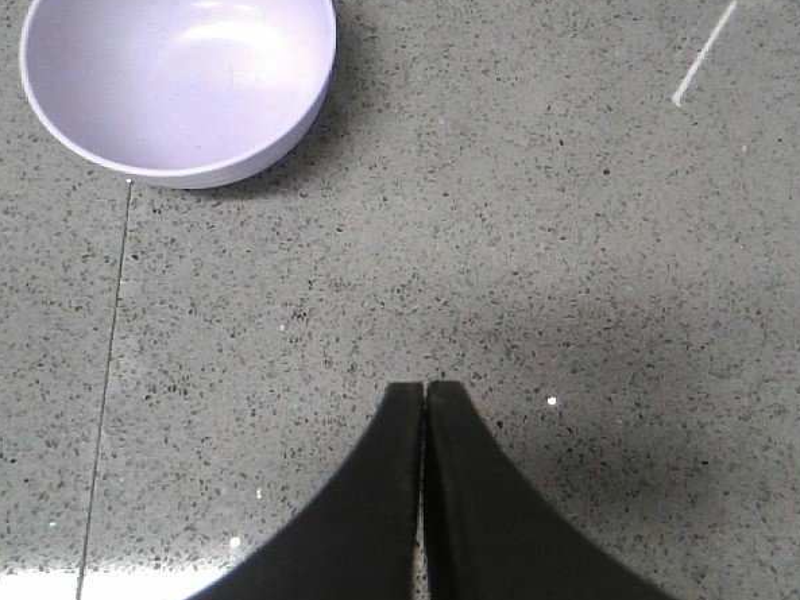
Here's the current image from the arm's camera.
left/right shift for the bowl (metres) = left 0.12
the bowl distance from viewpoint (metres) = 0.34
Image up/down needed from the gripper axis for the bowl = up
